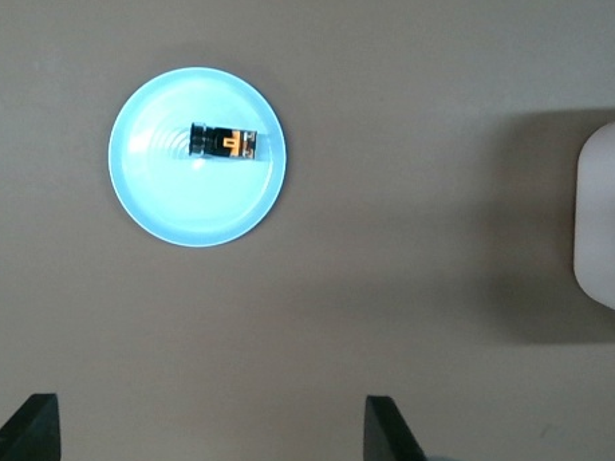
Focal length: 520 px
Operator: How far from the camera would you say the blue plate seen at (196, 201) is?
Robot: 22.0 in.
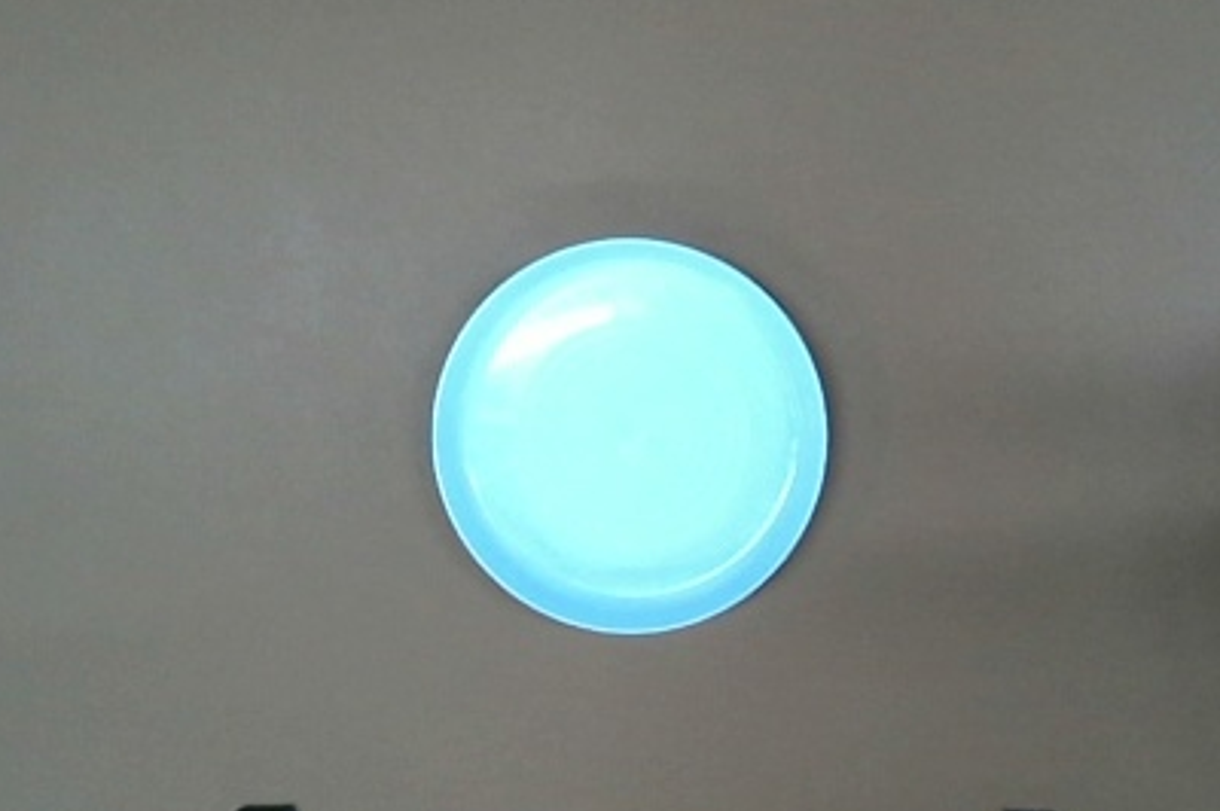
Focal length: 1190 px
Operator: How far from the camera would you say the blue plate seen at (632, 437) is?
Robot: 22.2 in.
